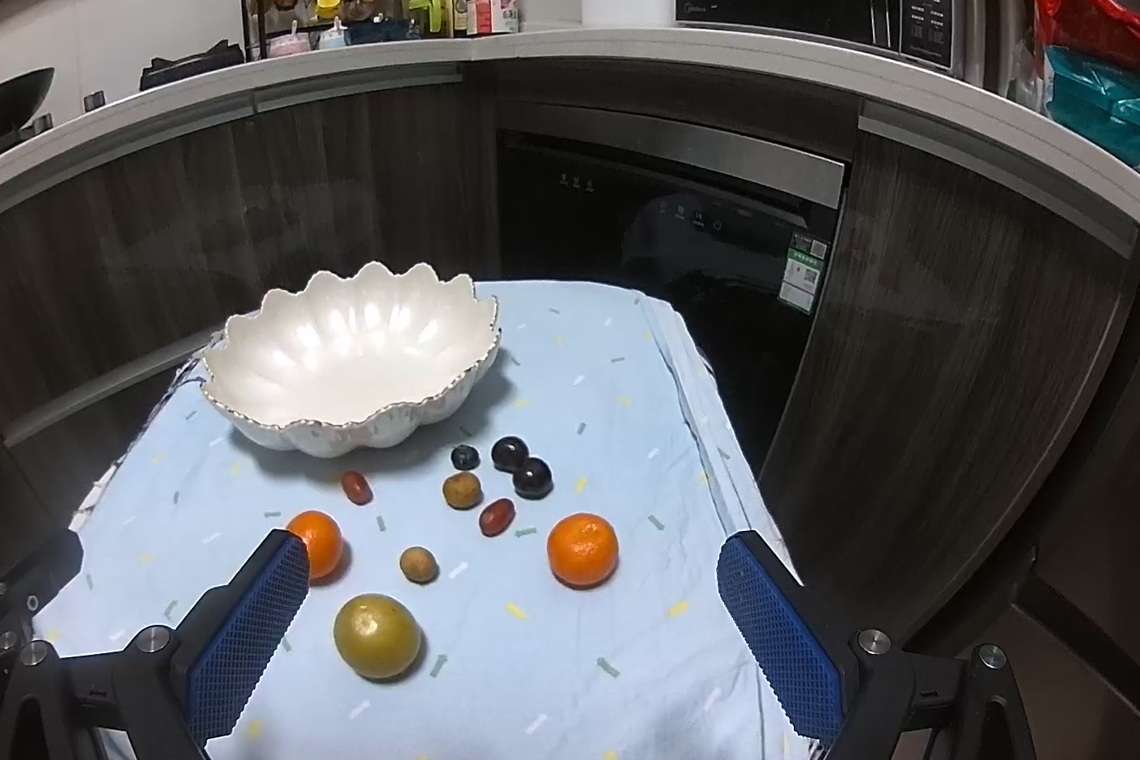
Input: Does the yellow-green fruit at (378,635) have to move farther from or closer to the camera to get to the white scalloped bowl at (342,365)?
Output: farther
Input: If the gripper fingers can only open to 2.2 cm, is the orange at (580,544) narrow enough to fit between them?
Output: no
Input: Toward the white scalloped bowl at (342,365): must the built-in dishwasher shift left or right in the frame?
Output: left
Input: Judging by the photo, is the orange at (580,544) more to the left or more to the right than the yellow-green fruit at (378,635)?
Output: right
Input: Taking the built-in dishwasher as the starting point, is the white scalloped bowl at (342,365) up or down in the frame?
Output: down
